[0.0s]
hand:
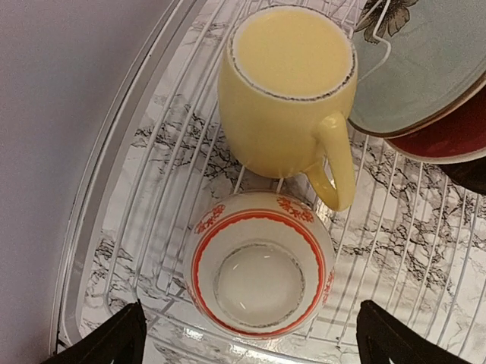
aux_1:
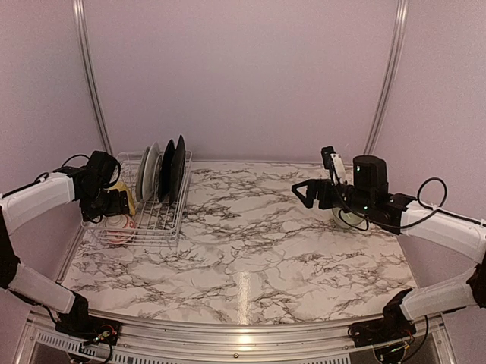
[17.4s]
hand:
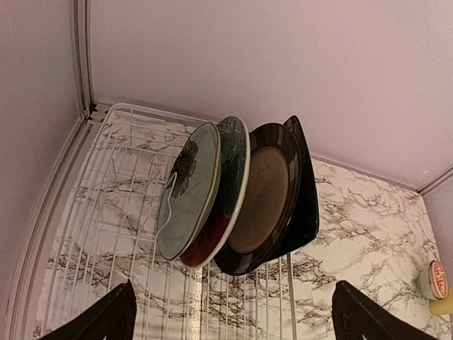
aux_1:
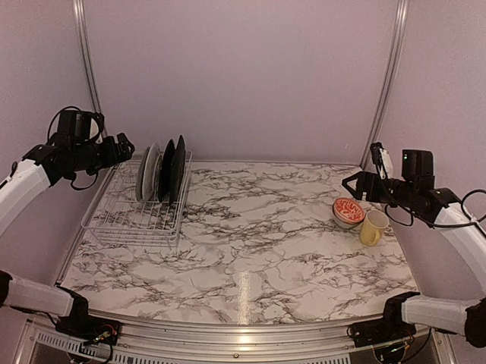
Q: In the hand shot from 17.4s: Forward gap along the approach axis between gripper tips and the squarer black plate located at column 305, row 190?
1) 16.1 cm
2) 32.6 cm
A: 1
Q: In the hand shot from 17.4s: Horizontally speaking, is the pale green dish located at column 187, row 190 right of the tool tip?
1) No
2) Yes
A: 1
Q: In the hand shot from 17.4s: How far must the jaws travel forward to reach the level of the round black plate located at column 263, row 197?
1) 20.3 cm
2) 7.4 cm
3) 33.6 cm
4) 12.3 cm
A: 1
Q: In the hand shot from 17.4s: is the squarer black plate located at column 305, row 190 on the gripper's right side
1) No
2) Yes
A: 2
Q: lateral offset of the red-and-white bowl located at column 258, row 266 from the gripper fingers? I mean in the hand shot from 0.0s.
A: 0.4 cm to the right.
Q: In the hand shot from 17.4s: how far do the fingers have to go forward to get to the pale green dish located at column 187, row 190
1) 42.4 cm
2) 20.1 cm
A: 2
